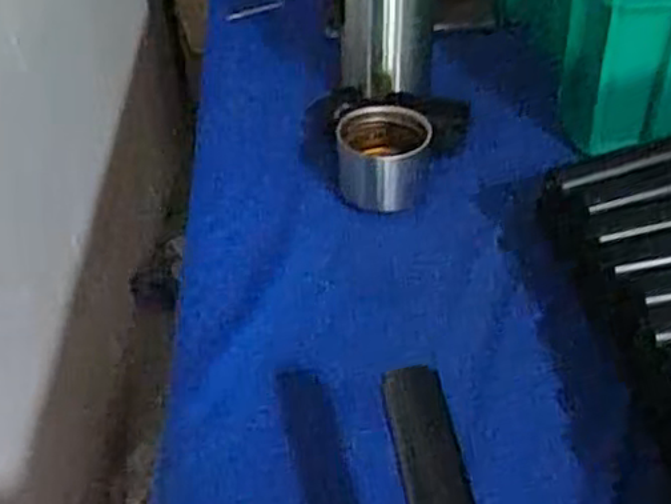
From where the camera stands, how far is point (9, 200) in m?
0.748

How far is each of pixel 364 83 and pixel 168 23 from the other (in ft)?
2.871

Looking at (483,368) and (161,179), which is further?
(161,179)

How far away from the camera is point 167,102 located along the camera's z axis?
5.080 feet

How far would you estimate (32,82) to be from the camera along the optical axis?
68.2cm

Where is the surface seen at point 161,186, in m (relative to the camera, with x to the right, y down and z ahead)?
(-0.316, -0.120, 1.565)

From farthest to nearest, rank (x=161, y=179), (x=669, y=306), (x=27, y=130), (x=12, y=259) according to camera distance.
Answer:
(x=161, y=179) > (x=12, y=259) > (x=27, y=130) > (x=669, y=306)

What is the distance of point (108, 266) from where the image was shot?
1411 millimetres

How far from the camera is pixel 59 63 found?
71.0 cm

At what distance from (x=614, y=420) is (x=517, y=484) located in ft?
0.191

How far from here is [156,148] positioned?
160.2 cm

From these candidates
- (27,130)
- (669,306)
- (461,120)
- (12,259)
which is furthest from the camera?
(12,259)

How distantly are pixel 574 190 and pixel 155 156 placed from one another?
1.215 m

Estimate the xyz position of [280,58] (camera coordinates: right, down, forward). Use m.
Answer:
(-0.048, -0.168, 0.745)

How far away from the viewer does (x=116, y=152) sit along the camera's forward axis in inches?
62.62

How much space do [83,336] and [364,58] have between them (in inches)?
32.27

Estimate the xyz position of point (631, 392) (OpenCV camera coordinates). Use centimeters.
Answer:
(14.2, 6.7, 41.2)

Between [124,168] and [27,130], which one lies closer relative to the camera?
[27,130]

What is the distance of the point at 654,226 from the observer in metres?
0.467

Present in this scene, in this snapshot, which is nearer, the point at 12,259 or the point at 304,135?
the point at 304,135

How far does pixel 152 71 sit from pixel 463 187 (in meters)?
1.060

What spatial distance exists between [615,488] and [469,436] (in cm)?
8.3

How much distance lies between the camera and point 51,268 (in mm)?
831
